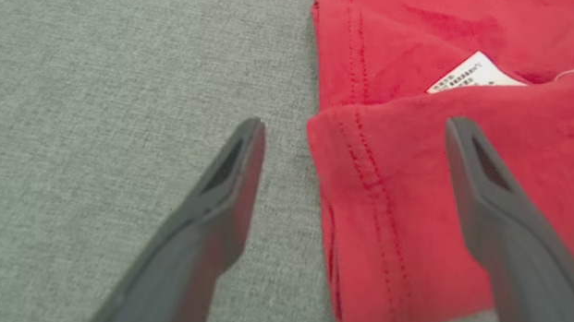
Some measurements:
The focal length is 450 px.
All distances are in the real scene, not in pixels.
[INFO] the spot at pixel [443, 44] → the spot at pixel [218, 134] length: 4.0 inches
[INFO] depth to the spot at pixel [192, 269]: 3.1 inches
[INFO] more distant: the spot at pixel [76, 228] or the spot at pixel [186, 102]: The spot at pixel [186, 102]
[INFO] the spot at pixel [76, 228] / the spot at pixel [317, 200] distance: 3.0 inches
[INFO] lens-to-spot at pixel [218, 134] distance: 6.7 inches
